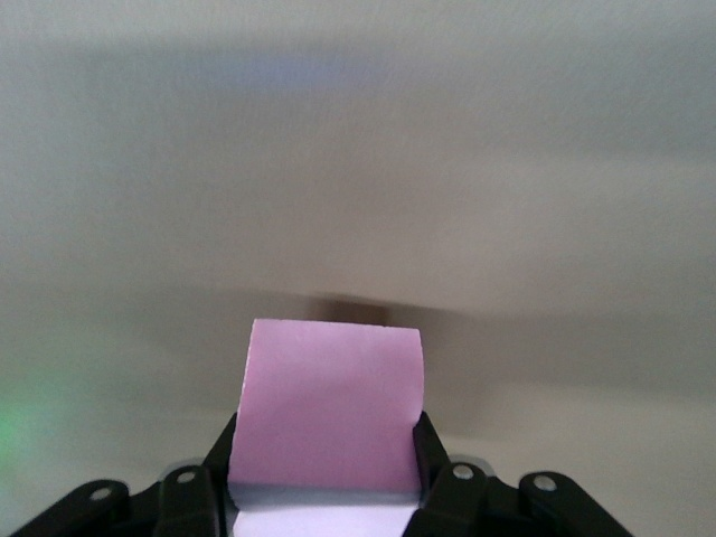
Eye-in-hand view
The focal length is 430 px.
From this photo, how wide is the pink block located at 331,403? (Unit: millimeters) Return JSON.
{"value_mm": 58}
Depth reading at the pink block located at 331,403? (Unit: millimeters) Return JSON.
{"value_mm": 138}
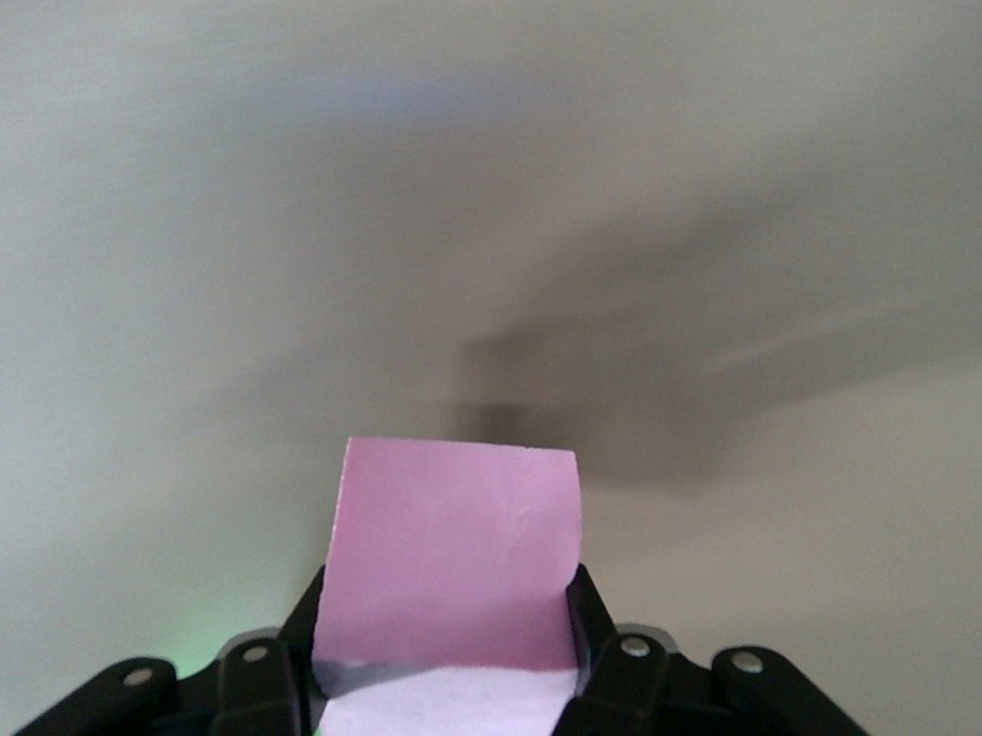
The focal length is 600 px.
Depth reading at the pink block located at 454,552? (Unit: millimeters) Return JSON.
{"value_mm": 134}
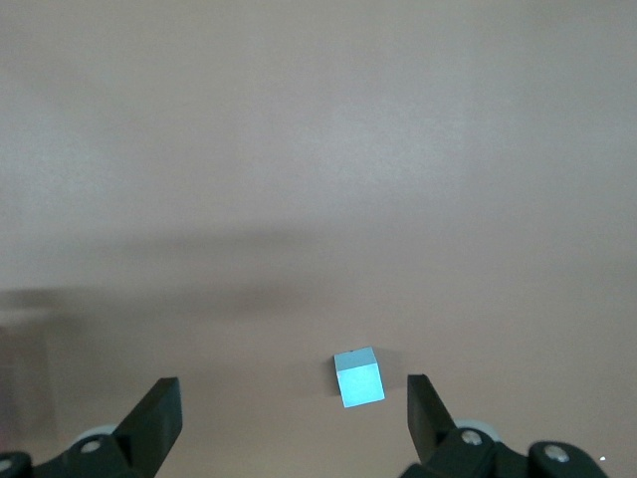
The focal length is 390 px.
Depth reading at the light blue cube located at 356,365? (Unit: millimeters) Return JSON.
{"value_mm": 566}
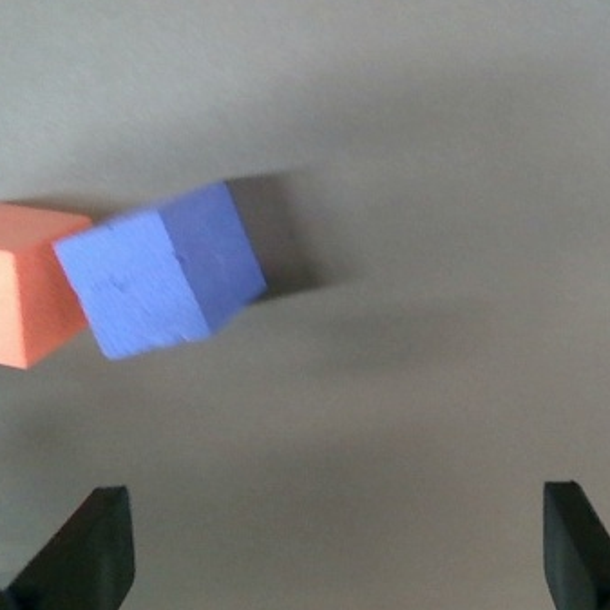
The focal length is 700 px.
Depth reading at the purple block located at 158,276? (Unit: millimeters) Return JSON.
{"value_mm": 295}
